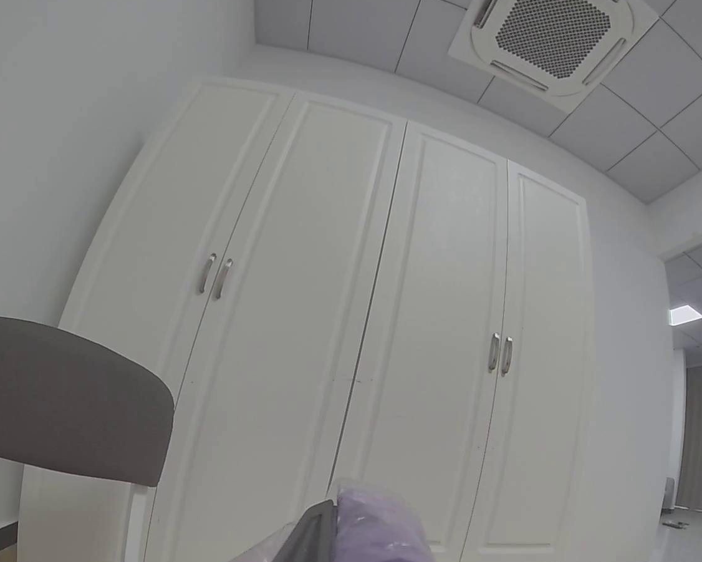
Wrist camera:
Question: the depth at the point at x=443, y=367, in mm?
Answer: Around 808 mm

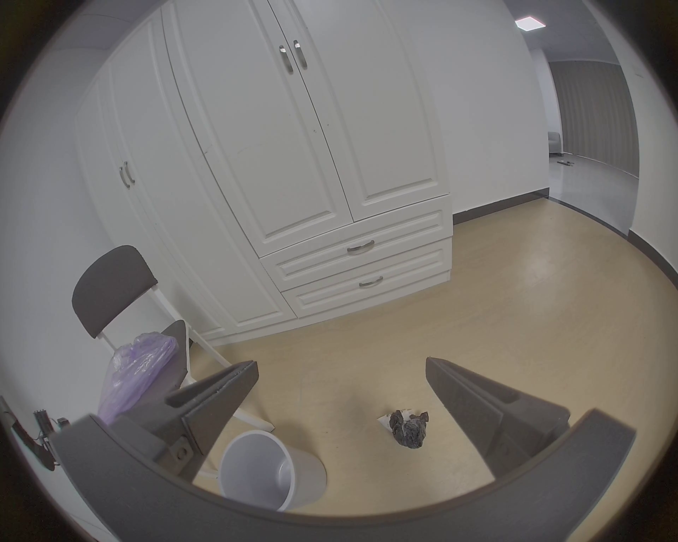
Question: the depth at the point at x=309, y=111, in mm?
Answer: Around 447 mm

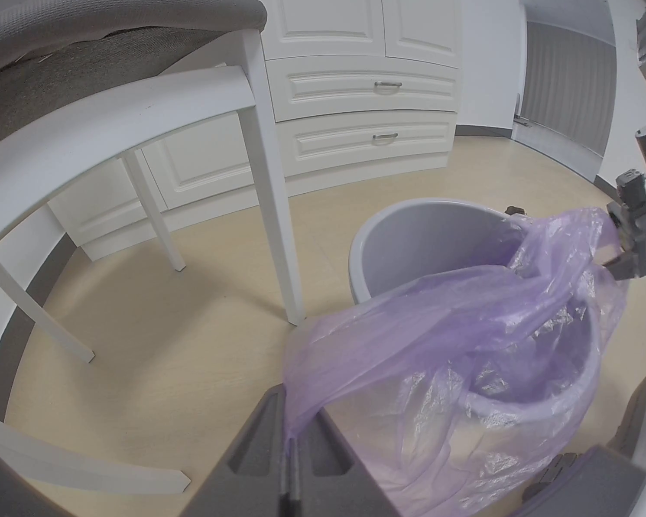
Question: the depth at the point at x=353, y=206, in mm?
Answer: Around 721 mm

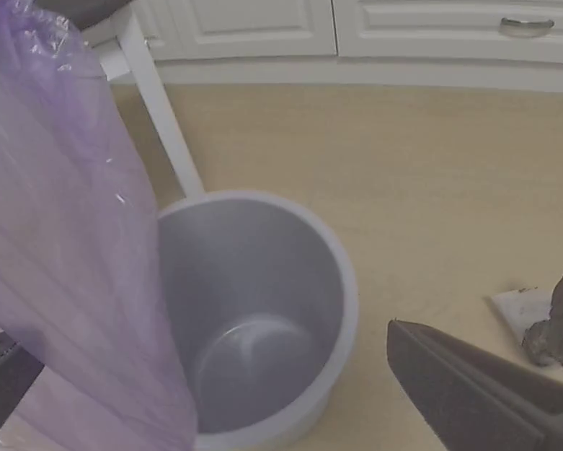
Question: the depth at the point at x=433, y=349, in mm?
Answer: Around 87 mm

